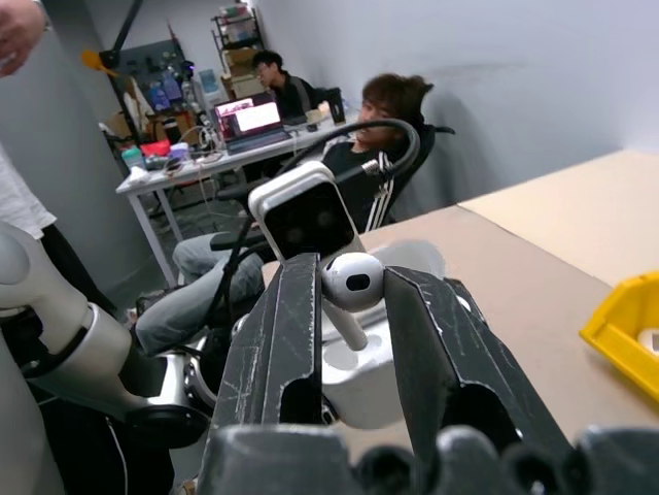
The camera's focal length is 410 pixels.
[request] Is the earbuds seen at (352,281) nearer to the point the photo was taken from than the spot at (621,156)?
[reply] Yes
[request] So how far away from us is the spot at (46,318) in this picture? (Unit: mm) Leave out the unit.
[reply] 276
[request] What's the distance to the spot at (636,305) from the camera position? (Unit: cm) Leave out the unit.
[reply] 35.6
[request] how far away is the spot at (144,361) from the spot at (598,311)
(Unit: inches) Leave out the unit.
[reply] 15.8
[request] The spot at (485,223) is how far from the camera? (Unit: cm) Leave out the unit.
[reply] 69.8
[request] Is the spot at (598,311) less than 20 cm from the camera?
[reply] No
